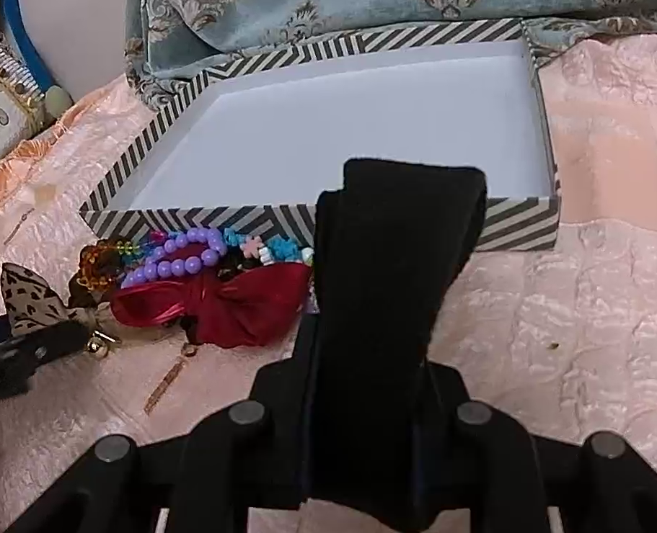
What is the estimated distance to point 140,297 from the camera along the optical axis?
0.203 metres

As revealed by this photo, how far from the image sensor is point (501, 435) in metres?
0.072

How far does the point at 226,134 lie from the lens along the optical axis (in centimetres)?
35.5

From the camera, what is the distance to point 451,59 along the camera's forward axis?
0.320m

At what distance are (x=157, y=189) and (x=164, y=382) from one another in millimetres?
187

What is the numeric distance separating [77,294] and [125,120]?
334mm

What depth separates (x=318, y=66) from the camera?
367 millimetres

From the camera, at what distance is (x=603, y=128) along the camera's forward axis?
21.8 cm

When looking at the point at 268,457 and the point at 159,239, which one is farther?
the point at 159,239

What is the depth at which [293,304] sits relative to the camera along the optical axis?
0.189m

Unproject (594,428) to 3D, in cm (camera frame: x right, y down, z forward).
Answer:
(8.8, 5.8, 12.3)

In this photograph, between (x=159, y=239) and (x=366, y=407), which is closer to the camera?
(x=366, y=407)

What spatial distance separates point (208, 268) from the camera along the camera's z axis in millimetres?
211

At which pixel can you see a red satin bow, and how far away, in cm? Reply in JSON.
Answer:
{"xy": [234, 306], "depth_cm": 19.1}

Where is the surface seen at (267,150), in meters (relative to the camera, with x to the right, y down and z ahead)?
(-0.045, -0.084, 0.312)

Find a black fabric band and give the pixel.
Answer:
[392,298]

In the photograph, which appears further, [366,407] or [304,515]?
[304,515]

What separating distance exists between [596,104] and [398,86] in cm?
15.0

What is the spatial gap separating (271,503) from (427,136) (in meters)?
0.242
